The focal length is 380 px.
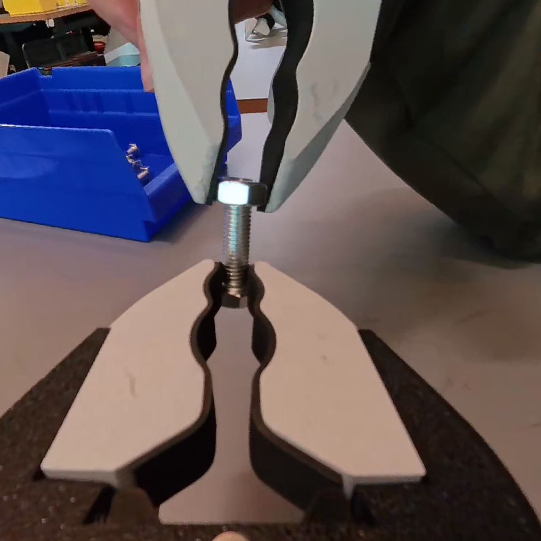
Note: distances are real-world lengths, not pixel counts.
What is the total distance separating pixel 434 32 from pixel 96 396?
0.216 meters

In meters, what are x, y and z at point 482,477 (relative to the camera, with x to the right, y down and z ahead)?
(0.034, 0.034, 0.064)

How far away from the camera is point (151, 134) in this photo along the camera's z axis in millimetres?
483

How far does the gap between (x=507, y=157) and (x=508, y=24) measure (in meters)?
0.069

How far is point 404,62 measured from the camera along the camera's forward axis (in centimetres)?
20.8

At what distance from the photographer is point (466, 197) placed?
265 mm

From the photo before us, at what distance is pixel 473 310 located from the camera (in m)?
0.263

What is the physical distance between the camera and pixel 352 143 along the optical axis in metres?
0.503

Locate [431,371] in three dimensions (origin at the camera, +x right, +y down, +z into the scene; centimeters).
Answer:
(9.0, 5.9, 22.4)

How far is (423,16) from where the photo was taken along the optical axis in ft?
0.633

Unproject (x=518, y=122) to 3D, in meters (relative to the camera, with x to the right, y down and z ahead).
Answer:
(0.135, -0.081, 0.235)

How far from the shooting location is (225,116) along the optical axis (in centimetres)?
11.7

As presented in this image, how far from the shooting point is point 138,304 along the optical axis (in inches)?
3.89

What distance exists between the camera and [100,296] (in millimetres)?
281
